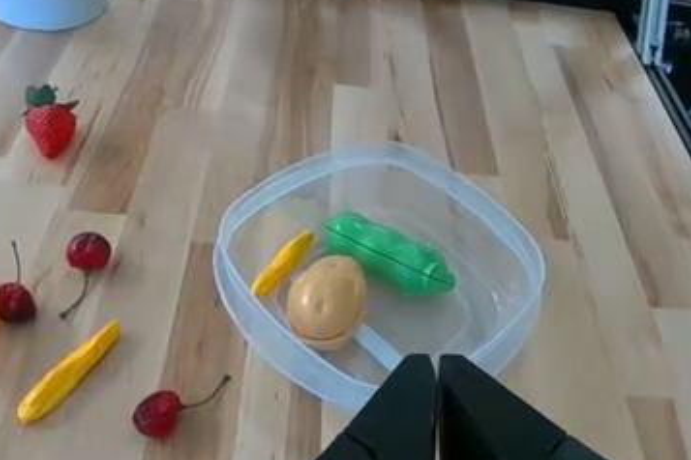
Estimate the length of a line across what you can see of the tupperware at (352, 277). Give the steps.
Actual span ≈ 20.7 cm
Endpoints: (230, 311), (525, 230)
Span in the image = √((525 - 230)² + (311 - 230)²) = 306 px
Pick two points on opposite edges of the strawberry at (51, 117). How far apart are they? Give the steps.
Actual span ≈ 5.0 cm
Endpoints: (51, 87), (51, 157)
Span in the image = 157 - 87 = 70 px
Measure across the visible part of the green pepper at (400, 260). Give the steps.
Actual span ≈ 8.9 cm
Endpoints: (329, 220), (452, 289)
Span in the image = √((452 - 329)² + (289 - 220)²) = 141 px
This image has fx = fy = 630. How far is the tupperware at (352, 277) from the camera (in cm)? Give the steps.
Depth = focal length · actual span / span in the image = 630 · 20.7 / 306 = 42.6 cm
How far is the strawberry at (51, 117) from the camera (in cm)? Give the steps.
Depth = focal length · actual span / span in the image = 630 · 5.0 / 70 = 45.0 cm
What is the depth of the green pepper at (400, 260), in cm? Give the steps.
Depth = focal length · actual span / span in the image = 630 · 8.9 / 141 = 39.8 cm
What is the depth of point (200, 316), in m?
0.372
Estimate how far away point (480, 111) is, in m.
0.547
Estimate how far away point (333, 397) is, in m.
0.346
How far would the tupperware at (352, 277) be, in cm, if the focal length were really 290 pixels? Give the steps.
Depth = focal length · actual span / span in the image = 290 · 20.7 / 306 = 19.6 cm
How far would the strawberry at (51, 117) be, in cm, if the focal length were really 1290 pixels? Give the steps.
Depth = focal length · actual span / span in the image = 1290 · 5.0 / 70 = 92.1 cm
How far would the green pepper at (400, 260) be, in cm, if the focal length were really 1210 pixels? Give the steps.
Depth = focal length · actual span / span in the image = 1210 · 8.9 / 141 = 76.4 cm
